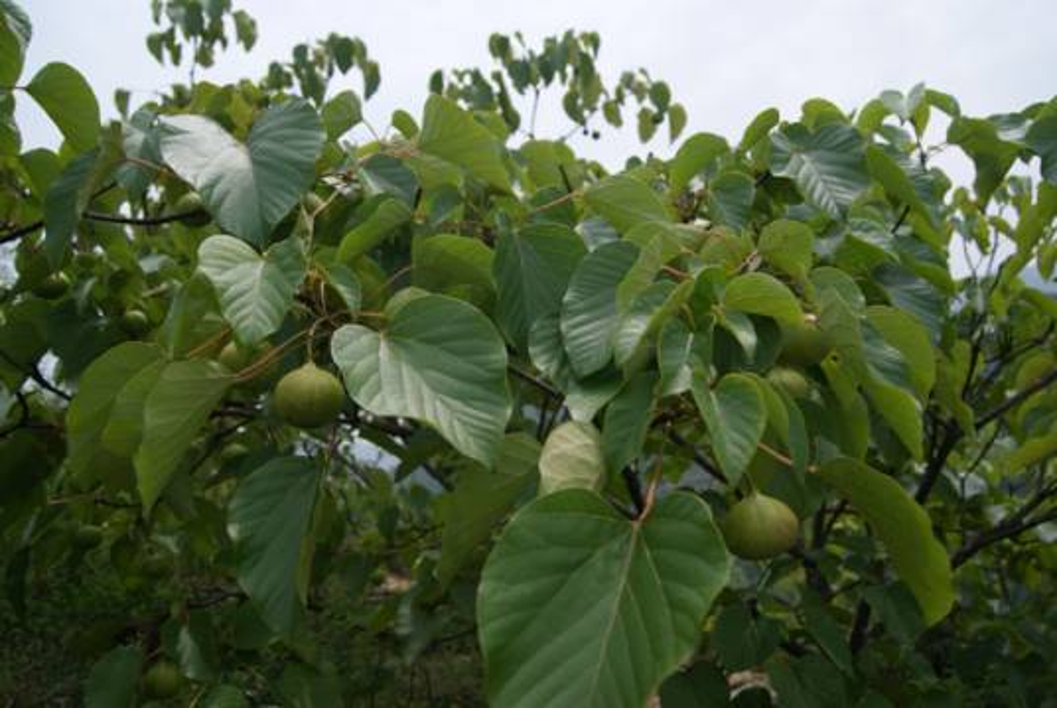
**I'm about to grab the heart-shaped leaf near x=247, y=166. How wide is it?**
10.4 cm

**Estimate the camera's range to the large green leaf near x=432, y=371.**
83.4 cm

**The drooping leaf near x=275, y=537 — real length?**
12.1 cm

**Not the length, the width: how wide is the green fruit near x=760, y=527?**
5.1 cm

